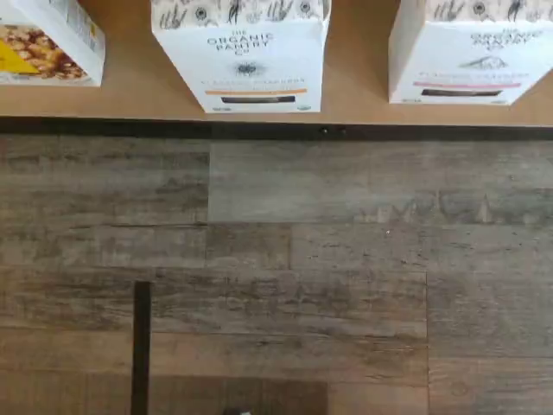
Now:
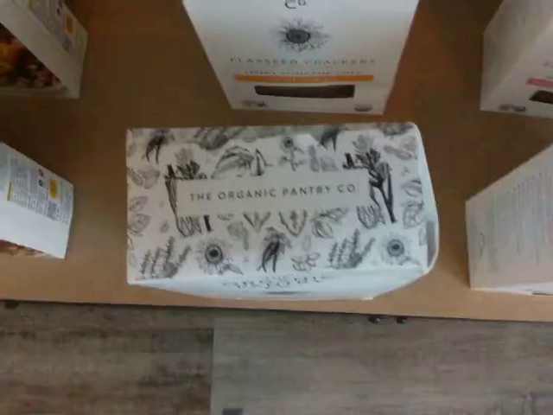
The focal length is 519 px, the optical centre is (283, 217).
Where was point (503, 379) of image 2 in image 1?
[419, 182]
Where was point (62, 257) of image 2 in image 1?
[99, 85]
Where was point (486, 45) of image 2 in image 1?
out of view
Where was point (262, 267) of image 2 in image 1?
[229, 21]
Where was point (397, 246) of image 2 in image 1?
[306, 6]
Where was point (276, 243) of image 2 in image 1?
[236, 5]
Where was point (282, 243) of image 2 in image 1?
[240, 5]
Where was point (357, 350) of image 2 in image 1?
[314, 165]
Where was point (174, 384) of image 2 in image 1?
[181, 191]
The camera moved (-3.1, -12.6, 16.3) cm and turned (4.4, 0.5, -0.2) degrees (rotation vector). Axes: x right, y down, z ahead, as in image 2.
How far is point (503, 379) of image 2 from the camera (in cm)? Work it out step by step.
Same point in image 1: (419, 182)
Lens distortion: small
Corrected for the turn = (419, 182) rotated by (-4.4, -0.5, 0.2) degrees = (414, 222)
Disparity in y = 222 - 379 = -157 px
Pixels from centre = 222 - 217 = 5 px
Depth = (focal length * move down - pixels from centre * move ahead) / disparity = (519 * (-12.6) - 5 * 16.3) / (-157) = (-6539.4 - 81.5) / (-157) = -6620.9 / (-157) = 42.2 cm
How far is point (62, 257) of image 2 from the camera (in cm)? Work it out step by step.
Same point in image 1: (99, 85)
Lens distortion: small
Corrected for the turn = (99, 85) rotated by (-4.4, -0.5, 0.2) degrees = (97, 126)
Disparity in y = 126 - 257 = -131 px
Pixels from centre = 126 - 217 = -91 px
Depth = (focal length * move down - pixels from centre * move ahead) / disparity = (519 * (-12.6) - (-91) * 16.3) / (-131) = (-6539.4 - (-1483.3)) / (-131) = -5056.1 / (-131) = 38.6 cm
